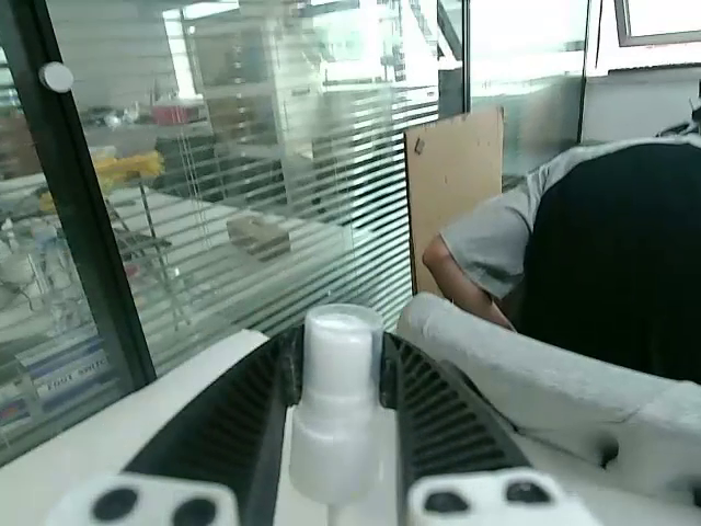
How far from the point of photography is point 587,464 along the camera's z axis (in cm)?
45.8

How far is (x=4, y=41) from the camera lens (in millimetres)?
483

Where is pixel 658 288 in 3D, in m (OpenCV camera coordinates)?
(0.316, 0.027, 0.526)

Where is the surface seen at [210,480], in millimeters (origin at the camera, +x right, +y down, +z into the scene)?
(-24, 35, 79)

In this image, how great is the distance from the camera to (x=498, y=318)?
0.660 m

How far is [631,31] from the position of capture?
4.537 feet

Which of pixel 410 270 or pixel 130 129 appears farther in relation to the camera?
pixel 410 270

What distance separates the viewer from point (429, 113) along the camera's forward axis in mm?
964

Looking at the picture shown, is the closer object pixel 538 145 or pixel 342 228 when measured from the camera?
pixel 342 228

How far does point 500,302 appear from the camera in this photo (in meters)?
0.675

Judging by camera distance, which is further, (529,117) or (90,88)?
(529,117)

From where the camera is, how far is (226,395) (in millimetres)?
100

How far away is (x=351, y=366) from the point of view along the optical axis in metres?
0.122

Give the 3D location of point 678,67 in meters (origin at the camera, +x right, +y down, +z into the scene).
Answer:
(0.806, -0.498, 1.254)

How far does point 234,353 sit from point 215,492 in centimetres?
69.8

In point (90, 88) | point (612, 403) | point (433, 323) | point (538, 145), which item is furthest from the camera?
point (538, 145)

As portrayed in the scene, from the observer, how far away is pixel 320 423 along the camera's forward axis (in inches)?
4.98

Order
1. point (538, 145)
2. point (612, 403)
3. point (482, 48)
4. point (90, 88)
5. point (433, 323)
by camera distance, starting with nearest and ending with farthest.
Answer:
1. point (612, 403)
2. point (433, 323)
3. point (90, 88)
4. point (482, 48)
5. point (538, 145)

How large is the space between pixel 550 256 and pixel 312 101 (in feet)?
1.391

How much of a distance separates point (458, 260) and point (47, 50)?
0.523m

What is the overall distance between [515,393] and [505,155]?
2.982 feet

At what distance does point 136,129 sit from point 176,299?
23.5cm

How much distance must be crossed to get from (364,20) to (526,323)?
0.539m
